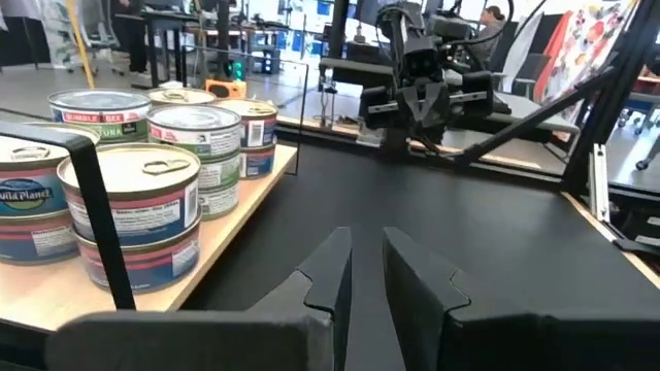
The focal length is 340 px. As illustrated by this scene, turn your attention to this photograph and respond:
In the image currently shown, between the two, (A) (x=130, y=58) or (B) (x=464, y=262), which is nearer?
(B) (x=464, y=262)

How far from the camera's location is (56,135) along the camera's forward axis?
133 millimetres

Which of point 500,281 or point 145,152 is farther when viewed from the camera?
point 500,281

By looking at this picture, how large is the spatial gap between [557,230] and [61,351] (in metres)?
0.62

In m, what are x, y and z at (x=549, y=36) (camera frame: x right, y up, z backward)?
(2.294, 1.614, -3.496)

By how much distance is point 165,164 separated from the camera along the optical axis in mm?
247

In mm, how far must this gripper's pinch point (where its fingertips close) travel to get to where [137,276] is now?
190

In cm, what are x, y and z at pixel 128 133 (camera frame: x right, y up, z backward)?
(-19.6, 5.3, -31.8)

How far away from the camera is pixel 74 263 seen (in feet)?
0.83

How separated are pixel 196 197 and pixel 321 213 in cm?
23.9

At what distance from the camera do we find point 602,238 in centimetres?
51.4

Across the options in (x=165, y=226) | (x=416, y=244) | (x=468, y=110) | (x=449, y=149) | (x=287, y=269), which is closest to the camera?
(x=416, y=244)

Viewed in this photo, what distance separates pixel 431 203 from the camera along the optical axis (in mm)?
543

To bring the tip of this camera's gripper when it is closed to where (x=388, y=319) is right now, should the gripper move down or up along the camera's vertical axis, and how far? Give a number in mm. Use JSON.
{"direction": "down", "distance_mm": 103}

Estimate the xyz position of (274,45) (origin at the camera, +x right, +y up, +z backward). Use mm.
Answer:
(-723, 1797, -4178)

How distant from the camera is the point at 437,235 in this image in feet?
1.50

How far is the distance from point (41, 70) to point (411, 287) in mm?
6141

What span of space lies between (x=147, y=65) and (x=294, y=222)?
4.94m

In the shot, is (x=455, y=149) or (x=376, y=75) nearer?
(x=455, y=149)

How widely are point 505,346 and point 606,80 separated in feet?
2.49

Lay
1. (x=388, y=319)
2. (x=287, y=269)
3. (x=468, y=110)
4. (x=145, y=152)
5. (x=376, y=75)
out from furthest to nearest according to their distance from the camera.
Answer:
(x=376, y=75), (x=468, y=110), (x=287, y=269), (x=388, y=319), (x=145, y=152)

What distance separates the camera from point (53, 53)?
4678 millimetres

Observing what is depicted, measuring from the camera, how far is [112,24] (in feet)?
14.67

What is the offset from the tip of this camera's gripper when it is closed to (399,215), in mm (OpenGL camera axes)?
(89, -21, -383)

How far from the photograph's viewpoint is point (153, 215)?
21.5 cm

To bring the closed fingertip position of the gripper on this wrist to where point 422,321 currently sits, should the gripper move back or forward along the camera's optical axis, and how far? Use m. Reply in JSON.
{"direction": "back", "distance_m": 0.041}

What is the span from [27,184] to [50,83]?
4997mm
